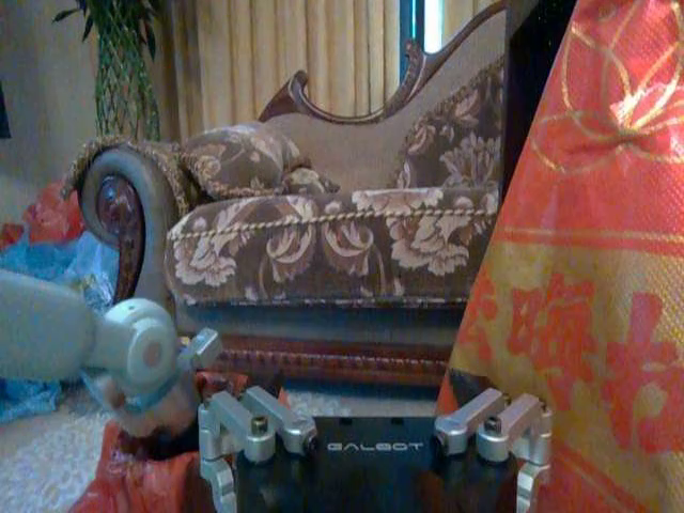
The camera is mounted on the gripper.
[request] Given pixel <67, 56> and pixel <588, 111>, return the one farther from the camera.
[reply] Pixel <67, 56> is more distant.
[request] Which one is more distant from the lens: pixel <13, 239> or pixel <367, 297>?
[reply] That's pixel <13, 239>.
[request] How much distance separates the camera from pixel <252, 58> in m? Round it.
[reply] It's roughly 2.5 m from the lens.
